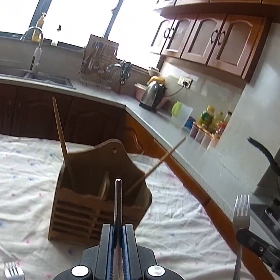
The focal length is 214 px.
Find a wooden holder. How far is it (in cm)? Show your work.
Location: (94, 213)
Opposite edges: (56, 185), (151, 200)
Size in the image = sqrt((151 - 56)^2 + (200 - 185)^2) = 96 px
Actual size ≈ 15.5 cm
Depth = focal length * actual size / size in the image = 214 * 15.5 / 96 = 34.6 cm
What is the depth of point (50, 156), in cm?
60.0
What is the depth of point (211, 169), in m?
0.89
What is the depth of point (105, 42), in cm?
177.3
